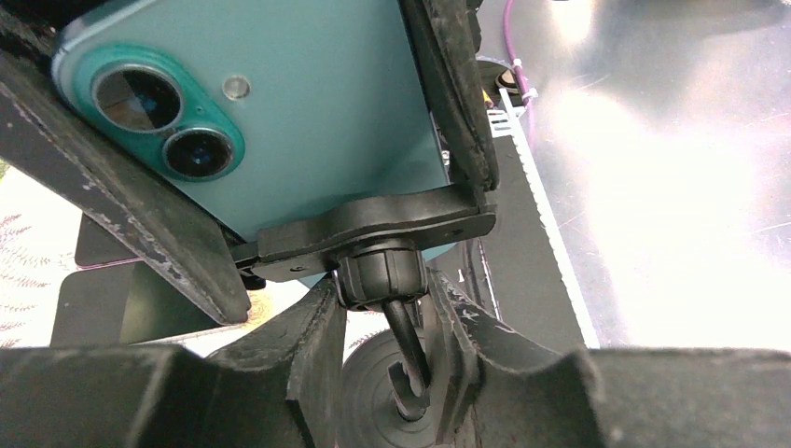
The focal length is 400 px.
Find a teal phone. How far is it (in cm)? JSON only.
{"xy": [254, 93], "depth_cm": 8.8}
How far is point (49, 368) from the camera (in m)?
0.03
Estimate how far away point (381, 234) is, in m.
0.11
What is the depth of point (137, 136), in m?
0.09
